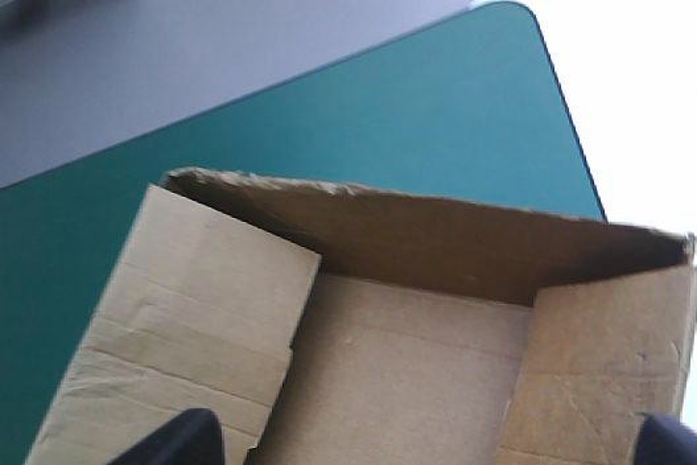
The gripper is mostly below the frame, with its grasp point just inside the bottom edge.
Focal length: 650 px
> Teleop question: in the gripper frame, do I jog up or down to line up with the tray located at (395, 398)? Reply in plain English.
For pointing at the tray located at (395, 398), the required vertical shift in the gripper's own frame is down.
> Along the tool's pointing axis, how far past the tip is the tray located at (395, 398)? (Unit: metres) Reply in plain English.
The axial distance from the jaws to the tray located at (395, 398) is 0.243 metres.
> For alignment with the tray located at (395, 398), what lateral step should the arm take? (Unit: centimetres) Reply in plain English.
The left/right displacement of the tray located at (395, 398) relative to the tool tip is 1.8 centimetres left.
